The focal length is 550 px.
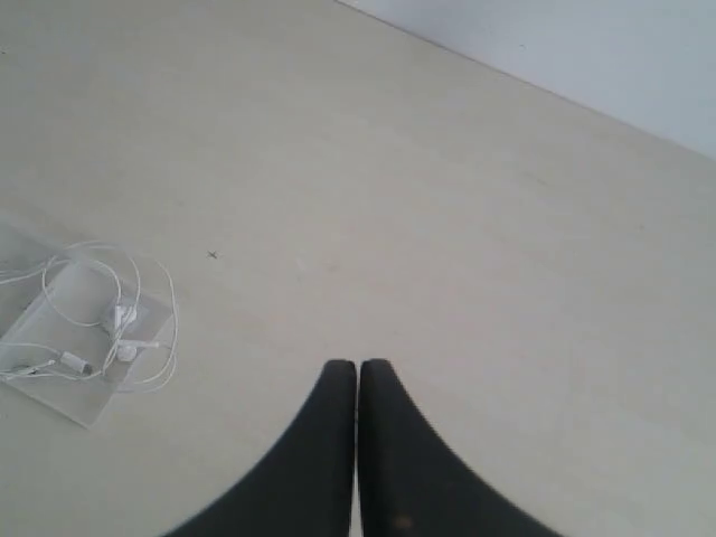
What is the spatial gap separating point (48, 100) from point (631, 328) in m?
0.60

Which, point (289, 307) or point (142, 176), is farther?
point (142, 176)

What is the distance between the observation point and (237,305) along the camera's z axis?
0.47m

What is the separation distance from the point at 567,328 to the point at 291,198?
286 mm

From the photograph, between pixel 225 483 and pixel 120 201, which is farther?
pixel 120 201

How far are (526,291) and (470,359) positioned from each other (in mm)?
93

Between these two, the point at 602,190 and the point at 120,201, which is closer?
the point at 120,201

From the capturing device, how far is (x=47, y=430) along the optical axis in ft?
1.33

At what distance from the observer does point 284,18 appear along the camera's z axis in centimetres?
66.1

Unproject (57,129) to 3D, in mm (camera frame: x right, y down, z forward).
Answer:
(-287, -113, 537)

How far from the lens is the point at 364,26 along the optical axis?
67.5 centimetres

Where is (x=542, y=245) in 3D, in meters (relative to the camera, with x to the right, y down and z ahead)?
(0.186, -0.001, 0.552)

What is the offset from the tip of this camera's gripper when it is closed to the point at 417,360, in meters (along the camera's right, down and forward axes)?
(0.053, 0.066, 0.352)

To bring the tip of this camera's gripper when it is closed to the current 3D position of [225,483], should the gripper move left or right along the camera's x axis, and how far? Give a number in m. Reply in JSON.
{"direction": "left", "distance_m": 0.095}

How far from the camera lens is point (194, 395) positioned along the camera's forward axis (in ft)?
1.42

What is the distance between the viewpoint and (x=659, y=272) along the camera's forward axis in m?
0.56

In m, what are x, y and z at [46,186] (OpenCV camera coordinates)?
(-0.281, -0.055, 0.505)

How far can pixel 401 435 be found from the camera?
0.09 m

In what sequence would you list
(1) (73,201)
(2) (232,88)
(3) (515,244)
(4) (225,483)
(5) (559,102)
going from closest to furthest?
(4) (225,483), (1) (73,201), (3) (515,244), (2) (232,88), (5) (559,102)

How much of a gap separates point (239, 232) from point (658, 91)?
47.4 cm

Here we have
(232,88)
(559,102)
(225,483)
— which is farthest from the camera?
(559,102)

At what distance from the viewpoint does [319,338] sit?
0.47m

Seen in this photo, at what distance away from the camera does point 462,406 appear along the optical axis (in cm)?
45.8

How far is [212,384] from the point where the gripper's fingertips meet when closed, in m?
0.35

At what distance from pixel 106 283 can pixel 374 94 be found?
1.126 feet

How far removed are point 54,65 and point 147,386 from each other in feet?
1.19

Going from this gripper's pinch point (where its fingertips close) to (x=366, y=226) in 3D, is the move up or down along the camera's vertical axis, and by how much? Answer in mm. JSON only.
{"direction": "up", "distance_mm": 52}
